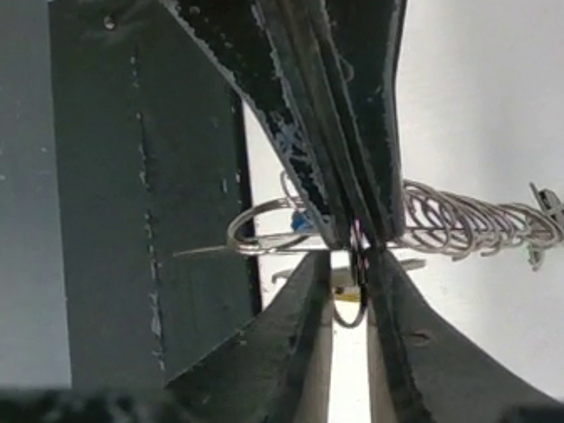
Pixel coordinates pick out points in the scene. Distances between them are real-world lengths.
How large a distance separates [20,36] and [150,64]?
10.6 cm

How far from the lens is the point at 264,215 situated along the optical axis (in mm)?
416

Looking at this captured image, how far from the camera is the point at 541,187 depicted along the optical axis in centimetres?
35.3

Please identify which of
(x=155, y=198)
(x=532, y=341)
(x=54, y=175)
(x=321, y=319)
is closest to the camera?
(x=321, y=319)

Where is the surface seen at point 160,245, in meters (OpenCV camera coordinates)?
(-0.071, 0.020, 0.445)

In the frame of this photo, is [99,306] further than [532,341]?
Yes

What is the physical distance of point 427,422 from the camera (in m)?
0.066

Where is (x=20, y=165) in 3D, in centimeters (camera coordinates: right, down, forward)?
(-16.9, -3.1, 49.1)

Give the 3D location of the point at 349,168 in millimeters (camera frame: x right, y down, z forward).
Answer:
(12, -7, 120)

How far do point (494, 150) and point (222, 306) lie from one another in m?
0.178

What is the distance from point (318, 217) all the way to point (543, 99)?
26.3 cm

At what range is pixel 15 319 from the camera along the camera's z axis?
1.599 feet

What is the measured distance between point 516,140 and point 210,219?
0.180 metres

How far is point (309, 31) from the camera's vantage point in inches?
3.92

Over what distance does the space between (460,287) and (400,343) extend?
11.21 inches

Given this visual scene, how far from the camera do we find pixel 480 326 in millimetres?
362

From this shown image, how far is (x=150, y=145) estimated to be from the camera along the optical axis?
1.479ft

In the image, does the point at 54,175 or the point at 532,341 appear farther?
the point at 54,175

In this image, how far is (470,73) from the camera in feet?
1.212

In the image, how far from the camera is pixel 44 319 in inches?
18.79

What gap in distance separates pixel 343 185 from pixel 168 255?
329mm

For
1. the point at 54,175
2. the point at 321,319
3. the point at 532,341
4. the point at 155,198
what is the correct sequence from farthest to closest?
1. the point at 54,175
2. the point at 155,198
3. the point at 532,341
4. the point at 321,319
